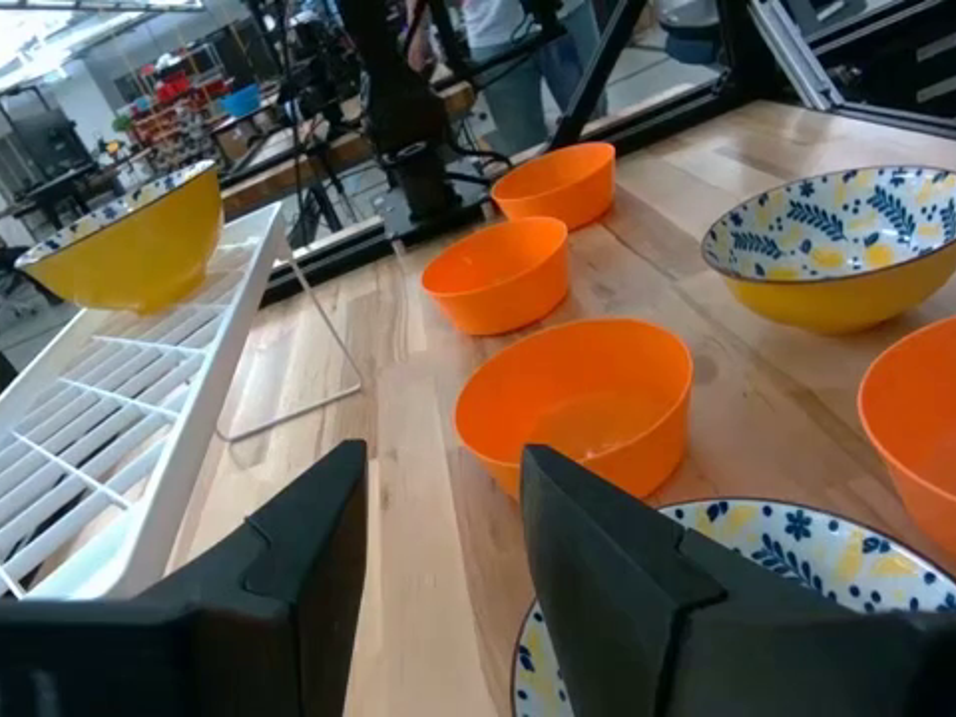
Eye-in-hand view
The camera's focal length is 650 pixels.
> Taking the glossy round floral bowl located at (124, 259) as reference, does the orange bowl located at (943, 399) lie to the right or left of it in the picture?
a) right
b) left
a
> Locate the glossy round floral bowl located at (124, 259) first; is the patterned bowl located at (823, 550) on its left or right side in the image?
a) right
b) left
a
> in the picture, is the glossy round floral bowl located at (124, 259) down or up relative to the patterned bowl located at (823, 550)?
a) up
b) down
a
> Is the patterned bowl located at (823, 550) a place that the glossy round floral bowl located at (124, 259) reaches by moving closer to the camera or farther from the camera?
a) closer
b) farther
a
> Would a 0.097 m advance of the gripper leave its fingertips short of the spot where they're even with the orange bowl located at (943, 399)?
a) Yes
b) No
a
